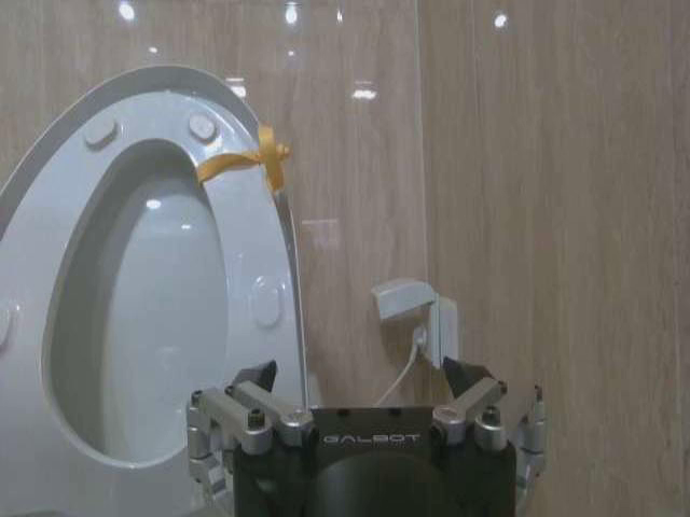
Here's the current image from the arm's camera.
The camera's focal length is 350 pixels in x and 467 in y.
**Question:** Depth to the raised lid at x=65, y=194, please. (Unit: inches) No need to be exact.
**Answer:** 17 inches

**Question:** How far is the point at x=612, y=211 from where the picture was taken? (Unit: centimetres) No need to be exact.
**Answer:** 31 centimetres

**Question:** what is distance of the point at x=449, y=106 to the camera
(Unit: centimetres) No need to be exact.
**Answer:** 66 centimetres

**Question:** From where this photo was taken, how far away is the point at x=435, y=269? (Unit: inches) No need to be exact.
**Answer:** 29 inches

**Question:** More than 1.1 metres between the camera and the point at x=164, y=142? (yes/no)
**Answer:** No

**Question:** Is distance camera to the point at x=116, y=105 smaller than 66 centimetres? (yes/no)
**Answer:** Yes

